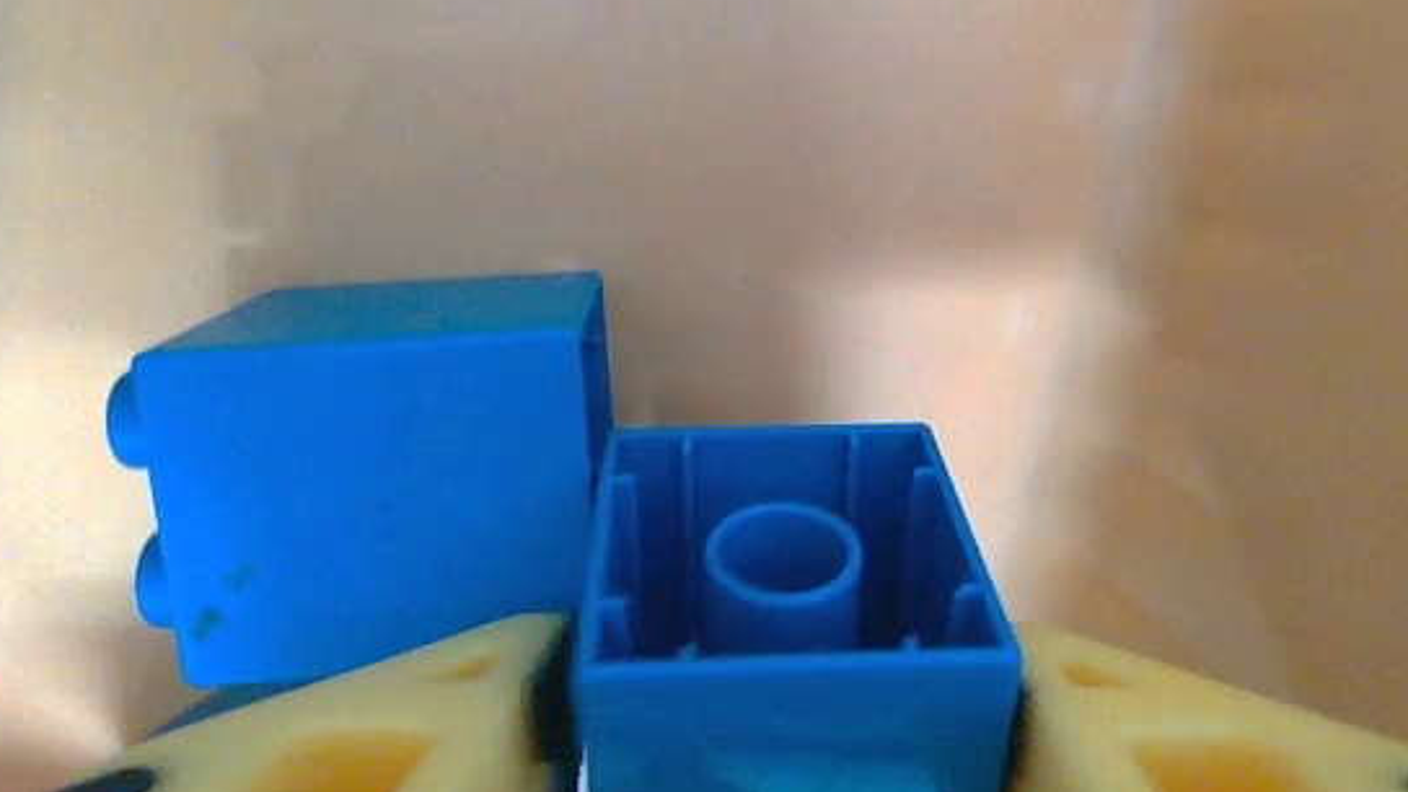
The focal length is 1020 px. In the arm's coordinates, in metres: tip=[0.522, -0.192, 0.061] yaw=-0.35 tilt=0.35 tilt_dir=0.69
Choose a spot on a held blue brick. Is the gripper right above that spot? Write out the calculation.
Held blue brick: pixel (795, 666)
Where the gripper would land: (781, 670)
Error right in the image ≈ -0.003 m
Error up in the image ≈ 0.011 m
Image right, in the arm's axes = (cos(yaw), sin(yaw)) = (cos(-0.35), sin(-0.35)) = (0.939, -0.343)
Image up, in the arm's axes = (-sin(yaw), cos(yaw)) = (0.343, 0.939)
Move = error right × image right + error up × image up = -0.003 × (0.939, -0.343) + 0.011 × (0.343, 0.939) = (0.001, 0.011) m
Goal = tip + move = (0.522, -0.192) + (0.001, 0.011) = (0.523, -0.181) m
Length of the move = √(0.001² + 0.011²) = 0.011 m
Lined up (within 0.02 m)? 0.011 < 0.02, so yes
